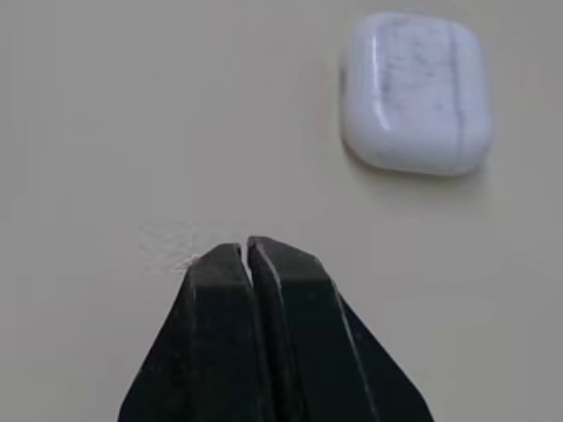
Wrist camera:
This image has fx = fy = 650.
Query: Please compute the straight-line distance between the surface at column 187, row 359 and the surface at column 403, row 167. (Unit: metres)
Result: Roughly 0.140 metres in a straight line.
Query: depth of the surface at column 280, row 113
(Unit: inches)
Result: Depth: 7.7 inches.
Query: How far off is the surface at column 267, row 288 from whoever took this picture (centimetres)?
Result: About 7.5 centimetres from the camera.
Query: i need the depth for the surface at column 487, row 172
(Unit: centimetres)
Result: Close to 20.4 centimetres.
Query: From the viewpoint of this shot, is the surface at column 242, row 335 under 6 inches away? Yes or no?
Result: Yes.
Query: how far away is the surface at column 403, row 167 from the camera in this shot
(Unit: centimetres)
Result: 19.5 centimetres.
